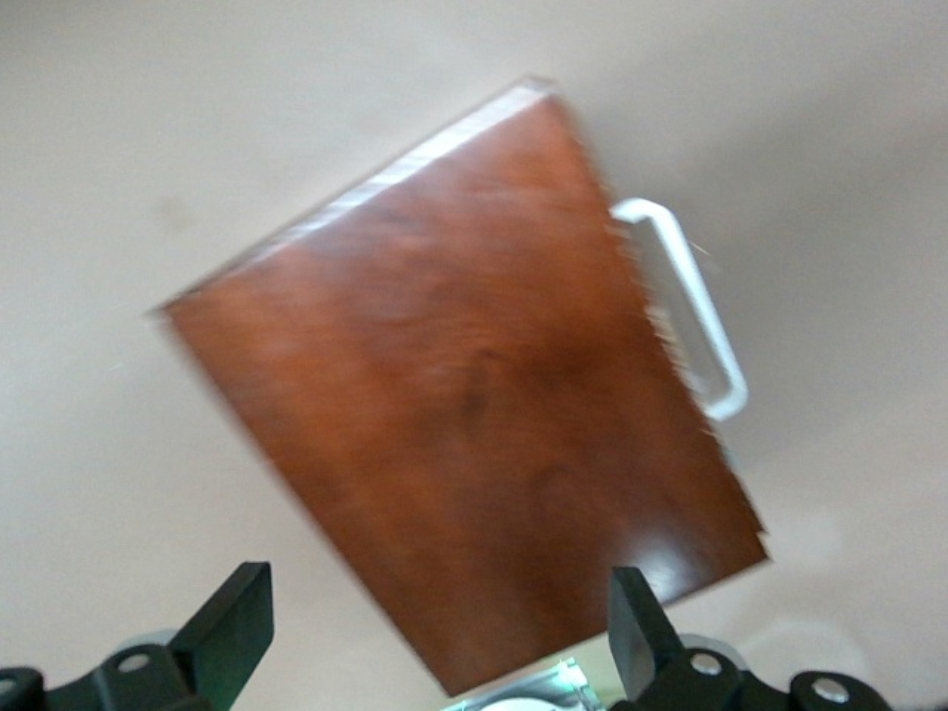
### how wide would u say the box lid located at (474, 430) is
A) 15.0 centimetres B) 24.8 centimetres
B

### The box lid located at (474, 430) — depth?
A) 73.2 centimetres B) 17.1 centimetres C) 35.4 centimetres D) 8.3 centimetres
C

